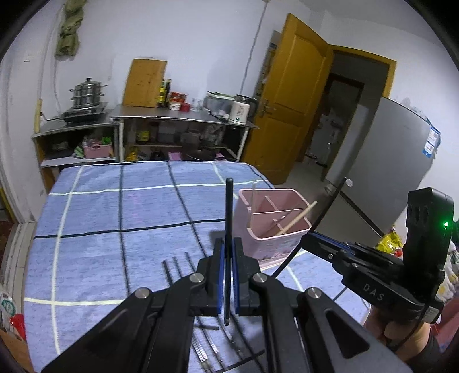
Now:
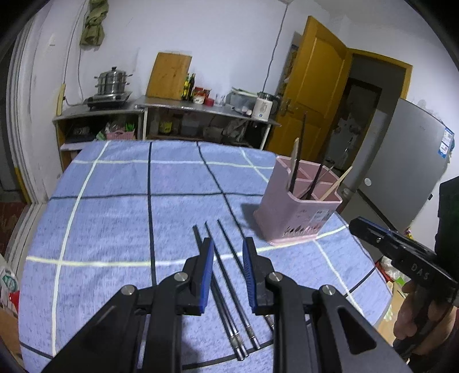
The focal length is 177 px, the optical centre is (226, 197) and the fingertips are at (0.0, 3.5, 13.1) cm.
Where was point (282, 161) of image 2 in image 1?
[243, 197]
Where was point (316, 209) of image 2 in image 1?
[281, 241]
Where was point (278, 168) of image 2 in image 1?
[240, 204]
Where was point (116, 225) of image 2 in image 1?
[95, 264]
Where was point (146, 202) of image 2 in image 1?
[119, 239]
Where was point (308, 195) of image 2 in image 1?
[273, 226]
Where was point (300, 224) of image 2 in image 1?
[266, 254]
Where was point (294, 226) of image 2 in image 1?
[260, 256]
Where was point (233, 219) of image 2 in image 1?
[201, 250]
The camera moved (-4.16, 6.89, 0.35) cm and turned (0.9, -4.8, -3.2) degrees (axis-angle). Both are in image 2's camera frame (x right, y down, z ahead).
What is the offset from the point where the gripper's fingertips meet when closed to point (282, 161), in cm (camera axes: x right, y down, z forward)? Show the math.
In image 1: (243, 197)
Lens distortion: small
Corrected for the turn = (243, 197) rotated by (-0.9, 4.8, 3.2) degrees = (258, 201)
Disparity in y = 201 − 161 = 40 px
Pixels from centre = 201 − 197 = 4 px
Depth = (focal length × move down − pixels from centre × move ahead) / disparity = (177 × 6.89 − 4 × 0.35) / 40 = (1219.53 − 1.4) / 40 = 1218.13 / 40 = 30.5 cm
Right of the camera ≈ 10.0 cm
Down from the camera ≈ -6.4 cm
From the fingertips = (right, down, depth) − fingertips = (10.0, -6.4, 30.5) − (0.0, 3.5, 13.1) = (10.0, -9.9, 17.4) cm
If I closed now, would that point be between the fingertips? no
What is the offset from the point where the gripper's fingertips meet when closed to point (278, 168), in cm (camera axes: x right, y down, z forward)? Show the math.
In image 1: (240, 204)
Lens distortion: small
Corrected for the turn = (240, 204) rotated by (-0.9, 4.8, 3.2) degrees = (255, 208)
Disparity in y = 208 − 168 = 40 px
Pixels from centre = 208 − 197 = 11 px
Depth = (focal length × move down − pixels from centre × move ahead) / disparity = (177 × 6.89 − 11 × 0.35) / 40 = (1219.53 − 3.85) / 40 = 1215.68 / 40 = 30.4 cm
Right of the camera ≈ 9.3 cm
Down from the camera ≈ -5.2 cm
From the fingertips = (right, down, depth) − fingertips = (9.3, -5.2, 30.4) − (0.0, 3.5, 13.1) = (9.3, -8.7, 17.3) cm
If I closed now, would that point be between the fingertips? no
